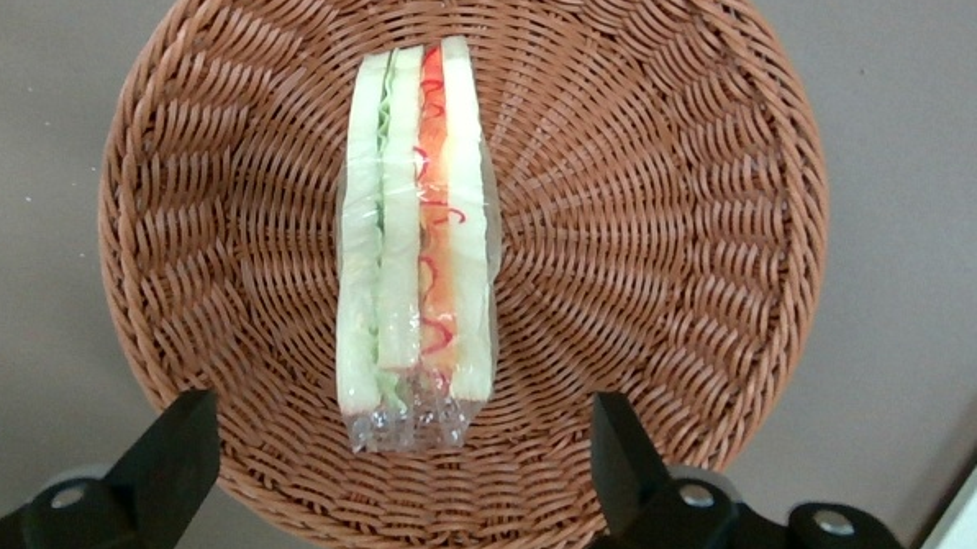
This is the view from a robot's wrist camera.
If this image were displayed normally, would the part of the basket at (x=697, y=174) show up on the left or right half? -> right
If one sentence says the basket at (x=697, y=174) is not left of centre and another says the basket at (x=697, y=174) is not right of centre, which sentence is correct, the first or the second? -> the first
